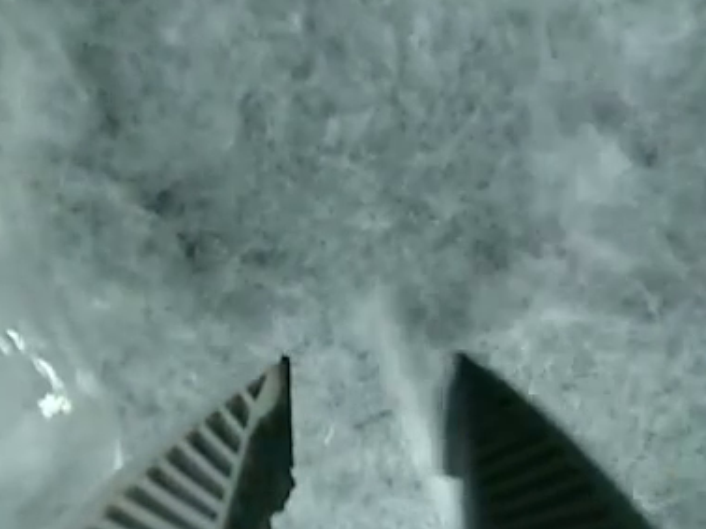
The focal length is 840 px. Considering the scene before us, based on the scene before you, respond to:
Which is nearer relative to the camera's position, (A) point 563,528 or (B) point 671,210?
(A) point 563,528

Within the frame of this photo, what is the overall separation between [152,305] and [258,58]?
0.135ft

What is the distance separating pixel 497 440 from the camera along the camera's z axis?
110mm

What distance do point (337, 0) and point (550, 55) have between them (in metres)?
0.029

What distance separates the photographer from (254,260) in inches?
4.95

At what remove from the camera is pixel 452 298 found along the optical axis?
4.98 inches

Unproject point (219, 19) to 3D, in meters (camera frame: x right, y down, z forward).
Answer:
(-0.018, -0.032, 0.113)

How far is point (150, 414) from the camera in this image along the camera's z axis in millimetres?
137

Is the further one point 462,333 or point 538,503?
point 462,333

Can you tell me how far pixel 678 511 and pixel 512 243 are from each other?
5.7 centimetres

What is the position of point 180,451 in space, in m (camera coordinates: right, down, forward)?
(-0.022, 0.024, 0.109)

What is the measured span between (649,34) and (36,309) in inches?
3.81

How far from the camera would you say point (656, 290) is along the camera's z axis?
12.4 cm

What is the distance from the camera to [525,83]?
4.49 inches

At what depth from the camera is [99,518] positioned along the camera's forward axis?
97 mm

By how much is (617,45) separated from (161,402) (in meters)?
0.087

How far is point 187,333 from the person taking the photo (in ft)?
0.430

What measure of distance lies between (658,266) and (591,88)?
29mm

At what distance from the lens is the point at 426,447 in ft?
0.449

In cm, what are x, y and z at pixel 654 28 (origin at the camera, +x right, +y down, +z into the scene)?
(3.9, -3.1, 11.1)
